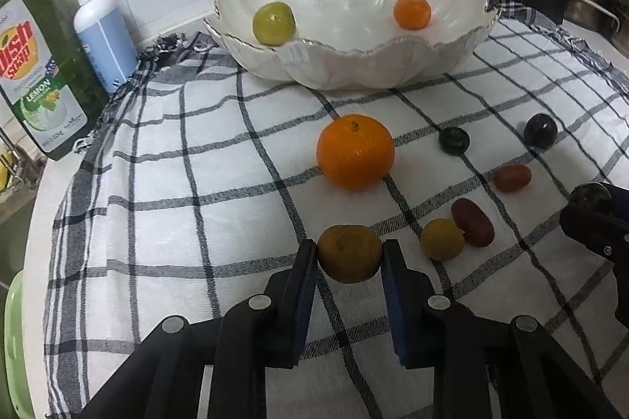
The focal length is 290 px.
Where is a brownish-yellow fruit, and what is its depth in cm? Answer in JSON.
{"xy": [350, 253], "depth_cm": 11.0}
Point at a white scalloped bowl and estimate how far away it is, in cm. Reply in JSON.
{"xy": [376, 64], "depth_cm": 18.2}
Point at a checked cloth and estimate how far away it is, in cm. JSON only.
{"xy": [185, 183], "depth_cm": 19.0}
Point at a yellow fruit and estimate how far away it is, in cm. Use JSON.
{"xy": [441, 239], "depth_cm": 14.1}
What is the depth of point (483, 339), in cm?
6.2
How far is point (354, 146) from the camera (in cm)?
16.2
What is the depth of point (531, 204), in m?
0.17
